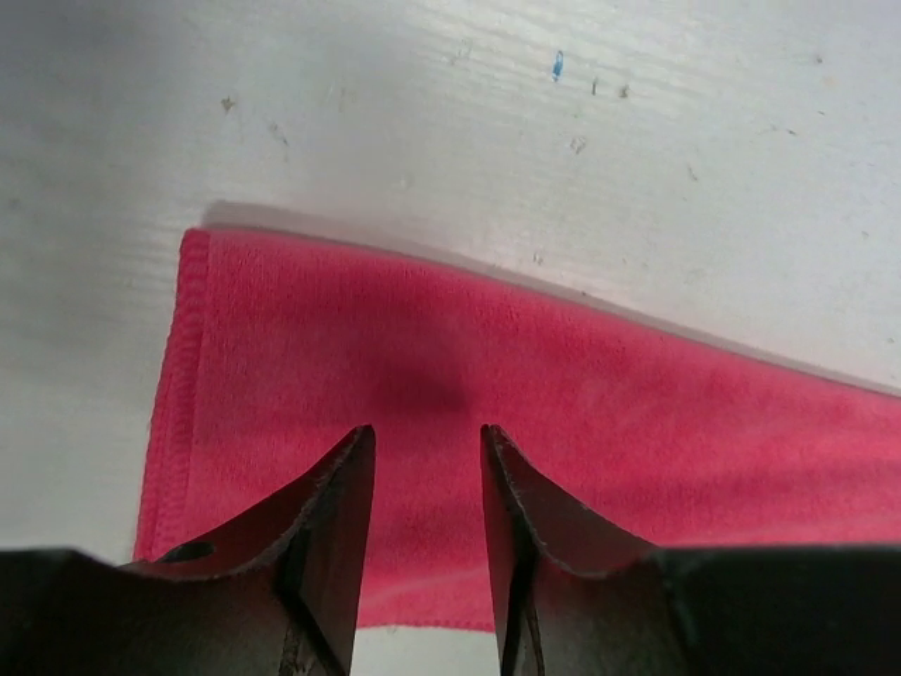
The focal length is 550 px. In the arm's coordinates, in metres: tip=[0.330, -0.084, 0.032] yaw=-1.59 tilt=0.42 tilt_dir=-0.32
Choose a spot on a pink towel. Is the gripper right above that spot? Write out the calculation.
Pink towel: at (301, 341)
Going straight down, the gripper lands at: (423, 397)
Offset right in the picture: about -0.033 m
Offset up in the picture: about 0.021 m
Picture right, in the arm's axes = (cos(yaw), sin(yaw)) = (cos(-1.59), sin(-1.59)) = (-0.019, -1.000)
Picture up, in the arm's axes = (-sin(yaw), cos(yaw)) = (1.000, -0.019)
Move = offset right * picture right + offset up * picture up = -0.033 * (-0.019, -1.000) + 0.021 * (1.000, -0.019) = (0.022, 0.033) m
New position = tip + move = (0.330, -0.084) + (0.022, 0.033) = (0.352, -0.051) m
Distance to move = sqrt(0.022^2 + 0.033^2) = 0.040 m
Lined up (within 0.02 m)? 0.040 >= 0.02, so no
